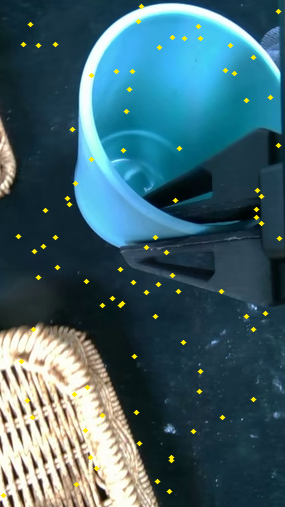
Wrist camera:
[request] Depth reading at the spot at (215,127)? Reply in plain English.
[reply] The spot at (215,127) appears at a camera distance of 13.2 centimeters.
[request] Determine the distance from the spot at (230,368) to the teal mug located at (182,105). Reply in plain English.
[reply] The spot at (230,368) and the teal mug located at (182,105) sit about 14.8 centimeters from each other.
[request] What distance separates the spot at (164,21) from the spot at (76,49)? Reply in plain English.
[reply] The distance from the spot at (164,21) to the spot at (76,49) is 14.1 centimeters.
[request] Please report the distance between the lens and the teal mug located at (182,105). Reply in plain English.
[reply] From the viewpoint of this photo, the teal mug located at (182,105) is 13.1 centimeters away.
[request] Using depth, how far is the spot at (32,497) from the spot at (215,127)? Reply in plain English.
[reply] The distance separating the spot at (32,497) and the spot at (215,127) is roughly 21.2 centimeters.
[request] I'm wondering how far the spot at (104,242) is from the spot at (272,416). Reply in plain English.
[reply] The segment joining the spot at (272,416) and the spot at (104,242) has a length of 14.6 centimeters.
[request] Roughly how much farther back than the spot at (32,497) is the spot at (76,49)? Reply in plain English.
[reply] From the camera, the spot at (76,49) is more distant than the spot at (32,497) by 6.9 centimeters.
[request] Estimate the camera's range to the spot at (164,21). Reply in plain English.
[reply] The z-distance from the camera to the spot at (164,21) is 10.0 centimeters.
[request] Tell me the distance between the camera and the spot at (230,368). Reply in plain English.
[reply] The spot at (230,368) has a depth from the camera of 16.1 centimeters.
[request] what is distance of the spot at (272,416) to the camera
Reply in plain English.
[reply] Relative to the camera, the spot at (272,416) sits at a depth of 15.6 centimeters.
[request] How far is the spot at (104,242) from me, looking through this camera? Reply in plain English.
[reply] The z-distance from the camera to the spot at (104,242) is 17.1 centimeters.
